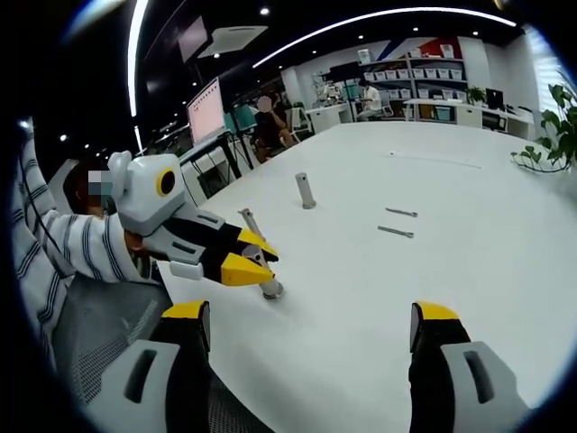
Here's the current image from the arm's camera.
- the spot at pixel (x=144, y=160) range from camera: 122 millimetres
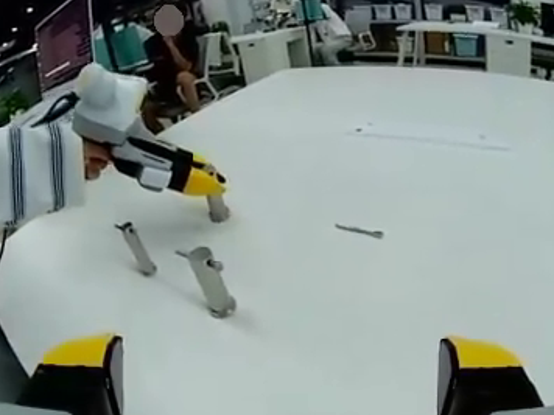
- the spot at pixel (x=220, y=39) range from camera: 3239 millimetres
